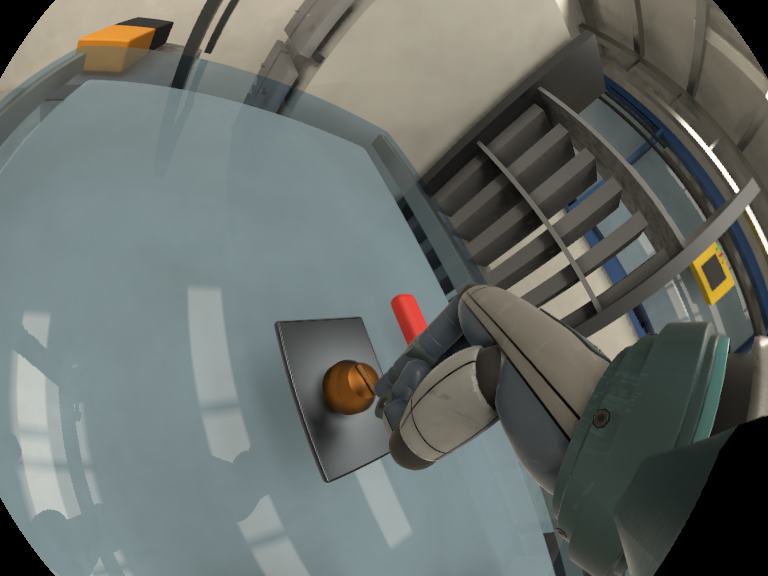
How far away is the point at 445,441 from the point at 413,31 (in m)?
0.97

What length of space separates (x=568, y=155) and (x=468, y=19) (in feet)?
2.42

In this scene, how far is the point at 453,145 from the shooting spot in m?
1.04

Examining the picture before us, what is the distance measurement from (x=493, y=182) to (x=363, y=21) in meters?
0.82

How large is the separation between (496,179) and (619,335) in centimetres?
286.2

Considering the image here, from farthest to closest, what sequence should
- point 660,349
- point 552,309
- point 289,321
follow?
point 552,309 > point 289,321 > point 660,349

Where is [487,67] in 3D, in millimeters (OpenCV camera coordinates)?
(401, -854, 713)

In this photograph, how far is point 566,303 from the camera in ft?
9.15

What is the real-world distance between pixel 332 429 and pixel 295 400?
0.04 m

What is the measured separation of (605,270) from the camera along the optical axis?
2.40 metres

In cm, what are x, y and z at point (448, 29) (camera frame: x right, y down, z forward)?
(21.2, -84.8, 54.9)

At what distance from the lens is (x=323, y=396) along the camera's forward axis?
18.4 cm

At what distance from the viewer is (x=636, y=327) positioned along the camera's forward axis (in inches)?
80.64

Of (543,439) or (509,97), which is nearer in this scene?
(543,439)

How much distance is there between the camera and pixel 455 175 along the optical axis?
115.0 centimetres

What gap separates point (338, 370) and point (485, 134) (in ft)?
3.84

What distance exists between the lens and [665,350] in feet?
0.09

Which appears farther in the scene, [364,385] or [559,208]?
[559,208]

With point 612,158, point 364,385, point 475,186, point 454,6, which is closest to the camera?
point 364,385

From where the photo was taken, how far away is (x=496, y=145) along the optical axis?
0.99m

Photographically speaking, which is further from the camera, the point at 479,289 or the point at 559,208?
the point at 559,208

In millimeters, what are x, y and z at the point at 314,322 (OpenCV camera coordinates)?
(-59, 29, 217)

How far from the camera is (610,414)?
3.2 centimetres
